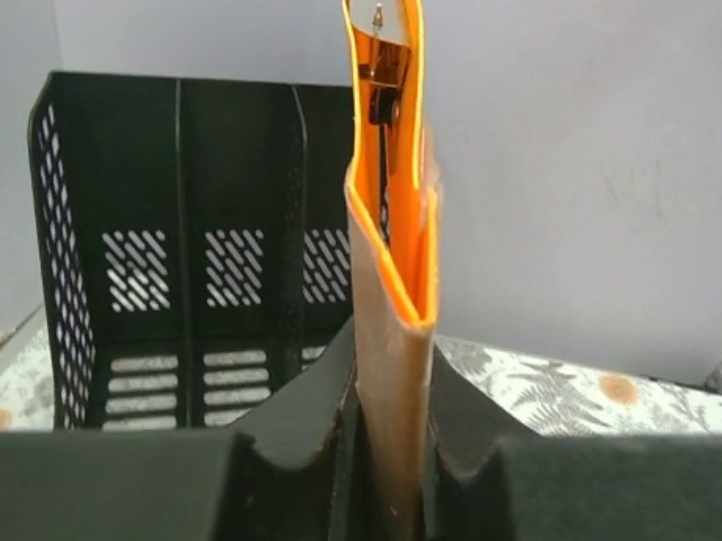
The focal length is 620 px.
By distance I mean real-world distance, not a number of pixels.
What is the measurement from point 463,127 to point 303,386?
1.660ft

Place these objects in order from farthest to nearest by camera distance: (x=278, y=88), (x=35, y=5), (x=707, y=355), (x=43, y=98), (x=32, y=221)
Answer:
(x=707, y=355), (x=32, y=221), (x=35, y=5), (x=278, y=88), (x=43, y=98)

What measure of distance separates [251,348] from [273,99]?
0.257 metres

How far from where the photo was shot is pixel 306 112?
0.471 m

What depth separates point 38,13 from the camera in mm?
556

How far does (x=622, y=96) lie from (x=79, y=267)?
0.483 metres

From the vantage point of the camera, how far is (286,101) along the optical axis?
18.26 inches

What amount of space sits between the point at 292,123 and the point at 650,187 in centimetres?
34.7

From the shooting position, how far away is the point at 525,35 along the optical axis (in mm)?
513

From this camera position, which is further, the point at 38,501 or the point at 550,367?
the point at 550,367

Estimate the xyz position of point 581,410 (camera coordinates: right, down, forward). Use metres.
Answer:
(0.221, 0.139, 0.607)

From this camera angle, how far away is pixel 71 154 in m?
0.453

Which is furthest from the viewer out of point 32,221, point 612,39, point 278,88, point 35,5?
point 32,221

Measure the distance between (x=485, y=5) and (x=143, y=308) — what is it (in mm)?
401

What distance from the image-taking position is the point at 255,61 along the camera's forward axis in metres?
0.565

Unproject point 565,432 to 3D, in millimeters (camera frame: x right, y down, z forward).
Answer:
(197, 155, 583)

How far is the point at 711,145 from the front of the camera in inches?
21.31

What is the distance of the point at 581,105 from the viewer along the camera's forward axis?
0.540 meters

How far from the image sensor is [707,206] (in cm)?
57.6

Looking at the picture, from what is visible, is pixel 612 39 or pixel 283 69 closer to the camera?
pixel 612 39

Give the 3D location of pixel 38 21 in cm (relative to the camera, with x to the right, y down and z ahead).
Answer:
(-29.0, -22.5, 55.8)

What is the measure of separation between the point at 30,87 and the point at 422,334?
0.616 meters

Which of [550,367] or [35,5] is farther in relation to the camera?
[550,367]
